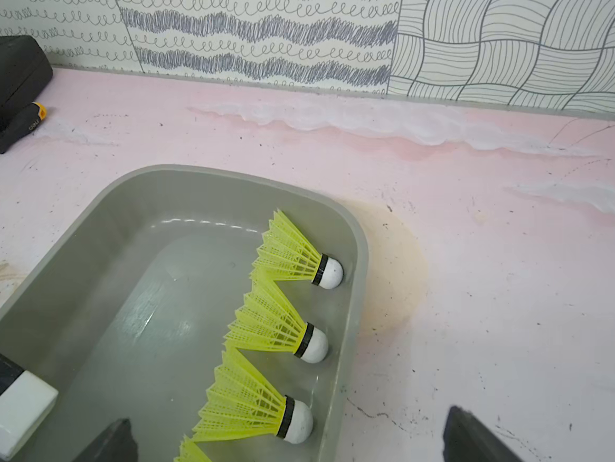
<question>Which is nearer to us in this shot, the point at (x=190, y=215) or the point at (x=73, y=290)?</question>
<answer>the point at (x=73, y=290)</answer>
<question>Tell me how far into the scene the point at (x=291, y=272) sits, measured from the camera.</question>
<answer>0.307 m</answer>
<question>The point at (x=193, y=178) — depth?</question>
<answer>0.340 m</answer>
<question>If I'm looking through this camera, how far away is the point at (x=312, y=449)?</question>
<answer>0.248 m</answer>
<question>i need the depth for the point at (x=75, y=254)</question>
<answer>0.300 m</answer>
